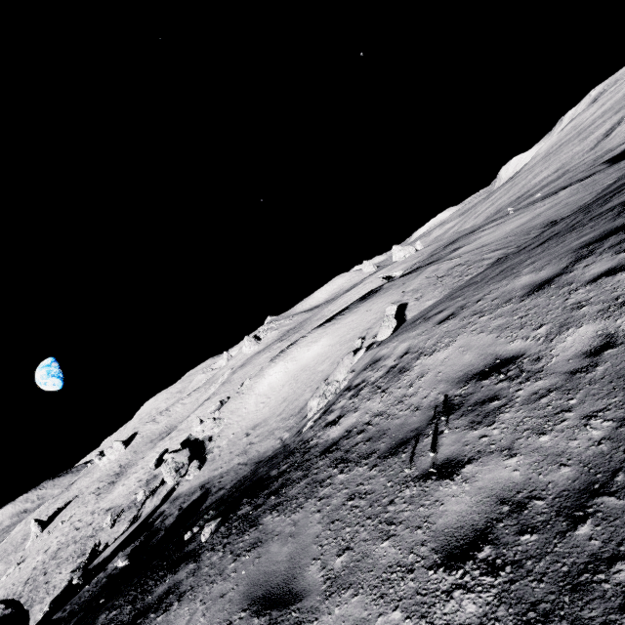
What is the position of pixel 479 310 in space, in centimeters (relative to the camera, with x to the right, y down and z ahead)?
(366, -5, 682)

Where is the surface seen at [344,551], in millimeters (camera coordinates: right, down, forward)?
(351, 2643, 3459)

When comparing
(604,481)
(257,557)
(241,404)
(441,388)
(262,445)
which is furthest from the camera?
(241,404)

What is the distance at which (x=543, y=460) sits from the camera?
9.18ft

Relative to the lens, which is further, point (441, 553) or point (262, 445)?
point (262, 445)

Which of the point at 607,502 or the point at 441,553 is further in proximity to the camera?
the point at 441,553

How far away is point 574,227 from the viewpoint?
8359mm

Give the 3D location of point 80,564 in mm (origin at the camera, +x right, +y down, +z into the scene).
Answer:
(-10275, 11183, 13844)

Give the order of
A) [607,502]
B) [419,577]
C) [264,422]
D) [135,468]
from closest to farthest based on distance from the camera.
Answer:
[607,502] → [419,577] → [264,422] → [135,468]

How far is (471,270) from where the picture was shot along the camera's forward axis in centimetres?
1178

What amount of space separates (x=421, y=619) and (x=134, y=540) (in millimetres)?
14585

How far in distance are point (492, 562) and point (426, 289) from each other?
454 inches

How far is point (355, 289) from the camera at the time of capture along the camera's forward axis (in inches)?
1458

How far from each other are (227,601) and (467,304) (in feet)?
23.8

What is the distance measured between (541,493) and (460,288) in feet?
28.6

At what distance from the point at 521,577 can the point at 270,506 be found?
4.66 meters

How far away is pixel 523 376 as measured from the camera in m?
4.14

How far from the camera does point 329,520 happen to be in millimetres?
4160

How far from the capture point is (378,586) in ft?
9.11

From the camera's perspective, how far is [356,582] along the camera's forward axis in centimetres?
296

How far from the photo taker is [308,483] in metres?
5.62

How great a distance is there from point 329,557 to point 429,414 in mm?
2451

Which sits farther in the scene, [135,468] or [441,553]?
[135,468]
